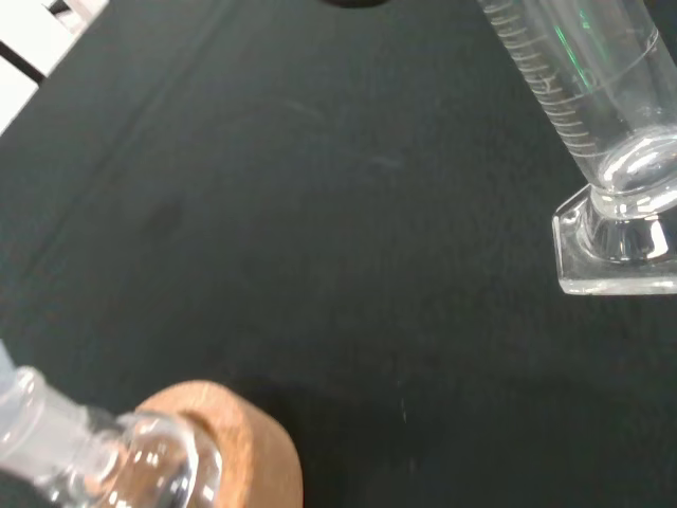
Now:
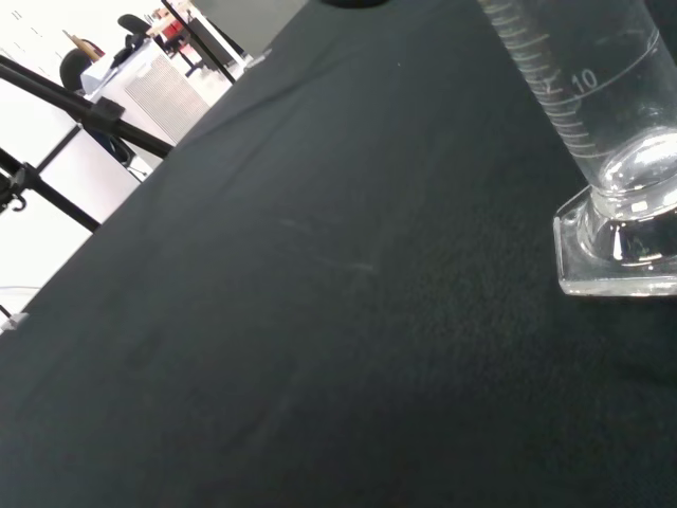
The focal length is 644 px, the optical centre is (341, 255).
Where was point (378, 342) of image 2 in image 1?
[409, 231]
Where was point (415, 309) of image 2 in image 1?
[441, 206]
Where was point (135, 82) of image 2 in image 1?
out of view
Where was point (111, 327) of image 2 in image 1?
[109, 192]
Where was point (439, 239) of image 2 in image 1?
[456, 144]
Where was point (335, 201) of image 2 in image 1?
[342, 89]
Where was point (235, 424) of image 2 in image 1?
[283, 292]
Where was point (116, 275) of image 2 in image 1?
[94, 136]
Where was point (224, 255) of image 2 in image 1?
[226, 131]
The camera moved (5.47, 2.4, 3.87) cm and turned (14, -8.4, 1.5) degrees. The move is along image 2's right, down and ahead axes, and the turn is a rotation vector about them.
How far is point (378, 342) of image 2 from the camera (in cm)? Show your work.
Match in image 1: (409, 231)
Lens distortion: small
Without the rotation = (409, 231) rotated by (-14, 8.4, -1.5) degrees = (511, 389)
Disparity in x = 511 - 378 = 133 px
Pixels from centre = 511 - 341 = 170 px
Depth = (focal length * move right - pixels from centre * move ahead) / disparity = (644 * 5.47 - 170 * 3.87) / 133 = (3522.68 - 657.9) / 133 = 2864.78 / 133 = 21.5 cm
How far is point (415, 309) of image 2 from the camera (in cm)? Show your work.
Match in image 1: (441, 206)
Lens distortion: small
Without the rotation = (441, 206) rotated by (-14, 8.4, -1.5) degrees = (544, 362)
Disparity in x = 544 - 415 = 129 px
Pixels from centre = 544 - 341 = 203 px
Depth = (focal length * move right - pixels from centre * move ahead) / disparity = (644 * 5.47 - 203 * 3.87) / 129 = (3522.68 - 785.61) / 129 = 2737.07 / 129 = 21.2 cm
